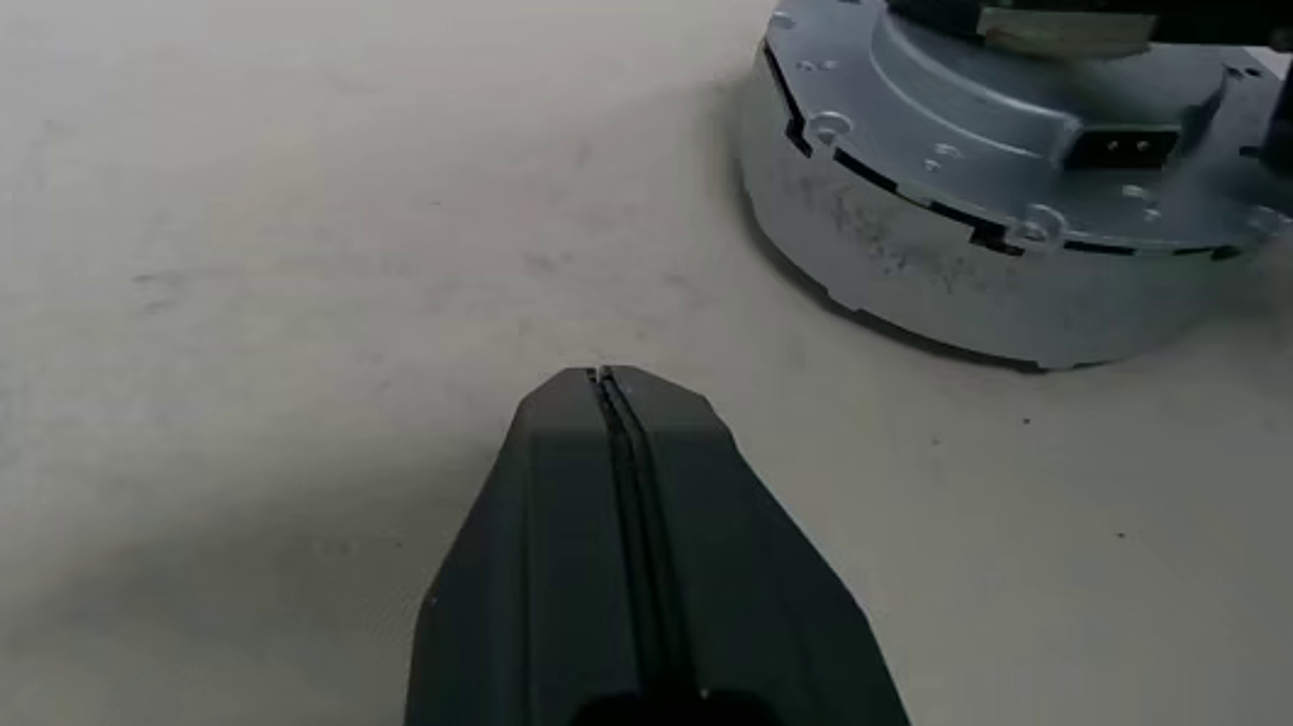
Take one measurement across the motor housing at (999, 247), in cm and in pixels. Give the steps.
True span ≈ 4.9 cm
Edges: (980, 352), (1035, 57)
Apparent span = √((1035 - 980)² + (352 - 57)²) = 300 px
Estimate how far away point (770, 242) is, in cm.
17.7
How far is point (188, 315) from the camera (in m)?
0.157
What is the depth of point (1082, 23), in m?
0.145
